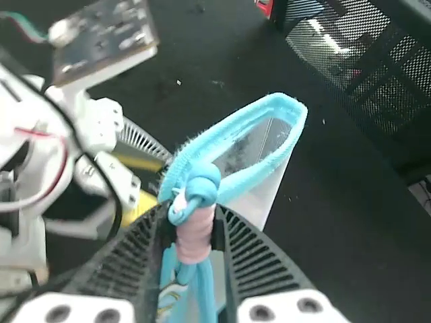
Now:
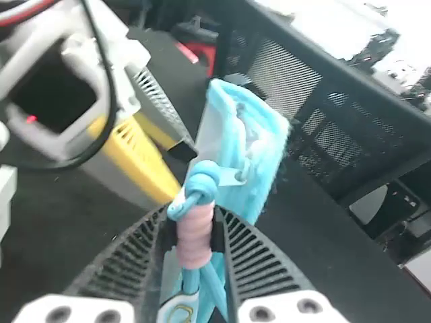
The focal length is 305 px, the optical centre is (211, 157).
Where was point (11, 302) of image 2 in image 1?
hidden
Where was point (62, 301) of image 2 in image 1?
on the gripper
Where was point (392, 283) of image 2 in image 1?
out of view
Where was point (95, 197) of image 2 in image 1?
hidden
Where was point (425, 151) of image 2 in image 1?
out of view
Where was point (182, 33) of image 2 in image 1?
out of view
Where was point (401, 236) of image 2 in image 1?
out of view
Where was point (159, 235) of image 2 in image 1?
on the gripper
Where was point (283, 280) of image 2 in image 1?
on the gripper
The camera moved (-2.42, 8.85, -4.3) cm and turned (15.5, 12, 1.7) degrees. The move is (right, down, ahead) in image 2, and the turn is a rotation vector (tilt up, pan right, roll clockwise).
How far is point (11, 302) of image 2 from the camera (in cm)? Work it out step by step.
Same point in image 1: hidden, so can't triangulate
Depth ≈ 24.1 cm
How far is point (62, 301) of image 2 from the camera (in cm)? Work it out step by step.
Same point in image 1: it moves with the camera, so can't triangulate
Depth ≈ 7.2 cm
